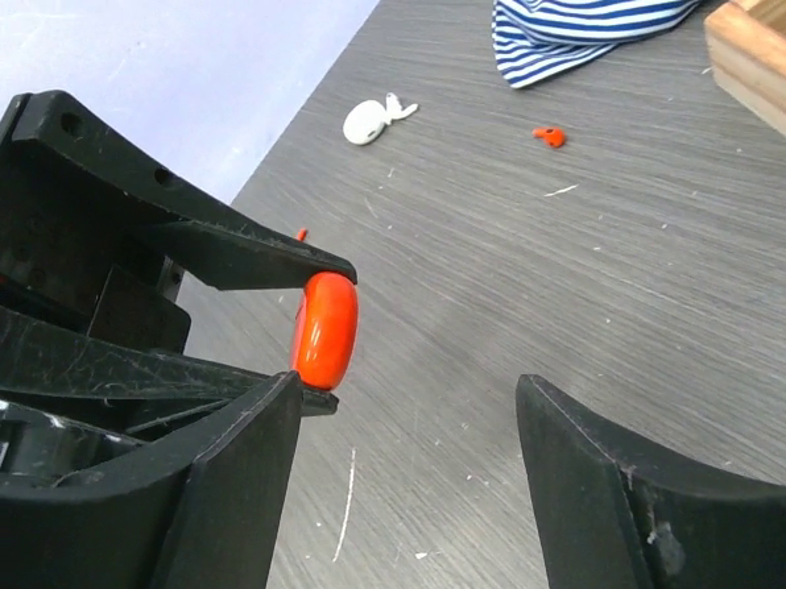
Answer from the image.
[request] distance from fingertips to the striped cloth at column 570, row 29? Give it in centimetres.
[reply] 37.4cm
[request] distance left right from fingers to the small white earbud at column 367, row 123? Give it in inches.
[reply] Left by 1.9in
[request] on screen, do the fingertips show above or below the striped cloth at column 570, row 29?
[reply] Below
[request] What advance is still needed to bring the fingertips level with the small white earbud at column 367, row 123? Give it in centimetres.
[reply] 41.8cm
